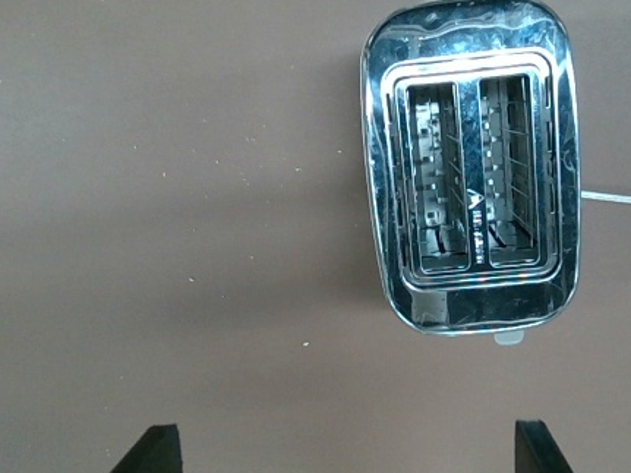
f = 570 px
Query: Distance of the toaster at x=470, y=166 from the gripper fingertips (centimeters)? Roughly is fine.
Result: 28 centimeters.
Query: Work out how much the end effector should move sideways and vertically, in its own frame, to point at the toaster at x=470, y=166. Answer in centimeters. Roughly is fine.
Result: 7 centimeters to the right, 7 centimeters up.
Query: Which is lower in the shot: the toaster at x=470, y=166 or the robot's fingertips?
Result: The robot's fingertips.
